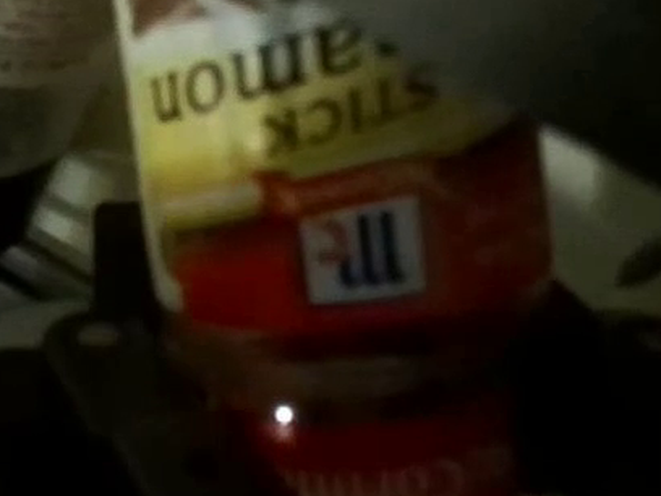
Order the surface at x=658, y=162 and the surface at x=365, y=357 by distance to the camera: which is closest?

The surface at x=658, y=162.

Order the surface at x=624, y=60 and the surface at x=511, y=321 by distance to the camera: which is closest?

The surface at x=624, y=60.

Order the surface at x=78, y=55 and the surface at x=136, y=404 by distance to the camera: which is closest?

The surface at x=136, y=404.

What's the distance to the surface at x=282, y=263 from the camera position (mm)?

135 millimetres.

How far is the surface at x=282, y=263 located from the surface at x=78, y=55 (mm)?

44 millimetres.

